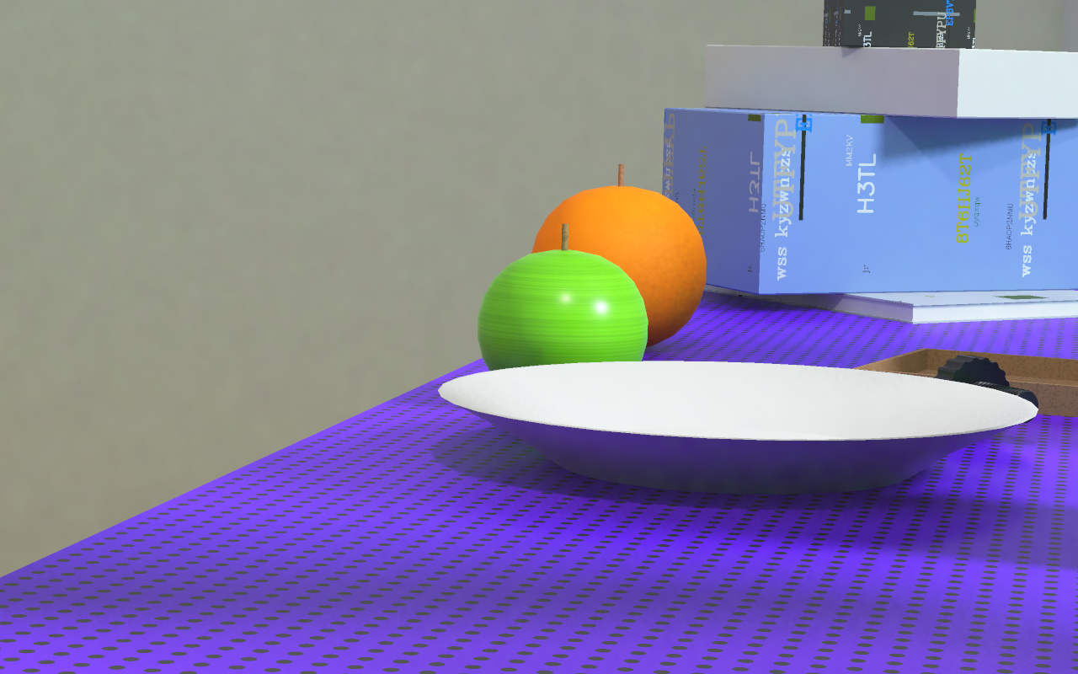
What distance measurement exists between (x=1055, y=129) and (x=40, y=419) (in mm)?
2890

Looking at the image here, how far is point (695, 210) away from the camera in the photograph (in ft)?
4.649

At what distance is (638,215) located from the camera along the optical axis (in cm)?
113.9

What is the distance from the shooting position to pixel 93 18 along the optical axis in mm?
4064

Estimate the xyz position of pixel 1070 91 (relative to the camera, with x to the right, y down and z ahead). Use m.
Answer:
(0.290, -0.134, 1.394)

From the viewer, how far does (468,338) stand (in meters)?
4.539

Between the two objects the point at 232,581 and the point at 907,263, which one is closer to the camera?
the point at 232,581

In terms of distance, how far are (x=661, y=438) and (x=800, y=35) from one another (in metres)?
4.230

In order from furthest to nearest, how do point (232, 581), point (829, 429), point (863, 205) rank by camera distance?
point (863, 205), point (829, 429), point (232, 581)

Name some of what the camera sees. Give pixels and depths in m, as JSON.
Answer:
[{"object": "box", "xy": [876, 200], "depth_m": 1.373}]

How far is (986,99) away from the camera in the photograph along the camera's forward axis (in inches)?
53.02

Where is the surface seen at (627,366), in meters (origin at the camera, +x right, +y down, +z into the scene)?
(0.032, 0.011, 0.926)

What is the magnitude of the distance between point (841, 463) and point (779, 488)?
23mm

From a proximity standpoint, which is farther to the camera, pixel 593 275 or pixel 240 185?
pixel 240 185

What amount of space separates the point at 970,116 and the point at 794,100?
0.379ft

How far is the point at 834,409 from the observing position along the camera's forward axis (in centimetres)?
90.1

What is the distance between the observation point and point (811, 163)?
135.5cm

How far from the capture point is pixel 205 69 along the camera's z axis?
4.187 m
